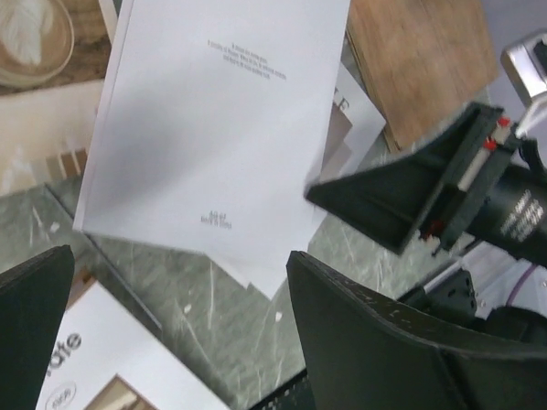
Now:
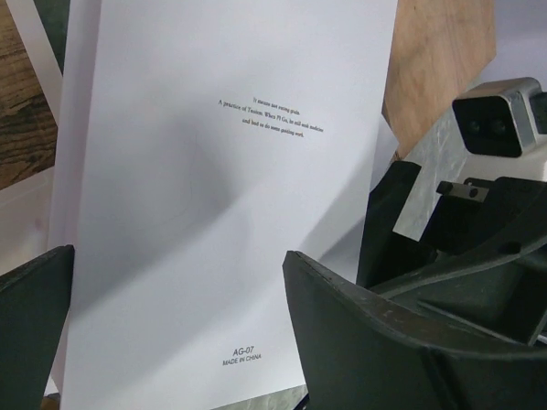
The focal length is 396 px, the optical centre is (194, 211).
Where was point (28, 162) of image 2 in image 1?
[94, 71]
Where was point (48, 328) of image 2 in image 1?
on the gripper
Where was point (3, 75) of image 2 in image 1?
[87, 20]
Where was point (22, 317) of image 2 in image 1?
on the gripper
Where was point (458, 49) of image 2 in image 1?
[454, 65]
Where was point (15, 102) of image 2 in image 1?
[92, 37]
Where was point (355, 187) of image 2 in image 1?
[323, 119]
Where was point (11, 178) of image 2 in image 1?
[84, 78]
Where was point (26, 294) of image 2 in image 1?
on the gripper
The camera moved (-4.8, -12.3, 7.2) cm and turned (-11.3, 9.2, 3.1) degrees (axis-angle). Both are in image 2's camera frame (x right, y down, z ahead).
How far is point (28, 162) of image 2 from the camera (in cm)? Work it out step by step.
Same point in image 1: (94, 71)
Lens distortion: small
Without the rotation = (94, 71) rotated by (11.3, -9.2, -3.1) degrees = (-3, -29)
Parallax in y = -29 − 162 = -191 px
Pixels from centre = -29 − 211 = -240 px
Depth = (focal length × move down − pixels from centre × move ahead) ÷ parallax = (396 × (-12.3) − (-240) × 7.2) ÷ (-191) = (-4870.8 − (-1728)) ÷ (-191) = -3142.8 ÷ (-191) = 16.5 cm
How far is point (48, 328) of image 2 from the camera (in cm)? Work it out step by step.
Same point in image 1: it moves with the camera, so can't triangulate
Depth by eye ≈ 12.3 cm
